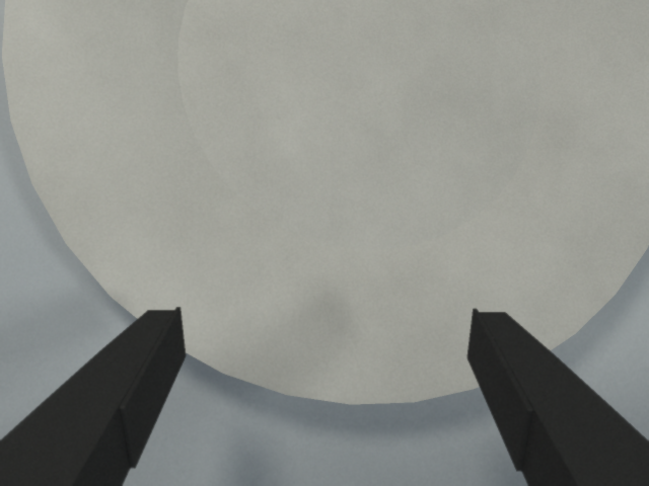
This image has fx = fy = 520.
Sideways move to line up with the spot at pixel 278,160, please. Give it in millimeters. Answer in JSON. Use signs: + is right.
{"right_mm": -16}
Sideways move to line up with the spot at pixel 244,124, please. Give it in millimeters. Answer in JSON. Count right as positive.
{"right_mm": -27}
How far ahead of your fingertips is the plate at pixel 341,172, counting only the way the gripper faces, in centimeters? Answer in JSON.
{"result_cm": 6.2}
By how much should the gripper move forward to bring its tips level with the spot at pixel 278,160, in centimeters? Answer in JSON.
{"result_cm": 6.0}
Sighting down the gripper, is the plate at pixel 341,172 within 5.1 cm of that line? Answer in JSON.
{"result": true}
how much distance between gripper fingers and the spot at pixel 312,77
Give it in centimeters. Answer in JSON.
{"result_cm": 9.2}
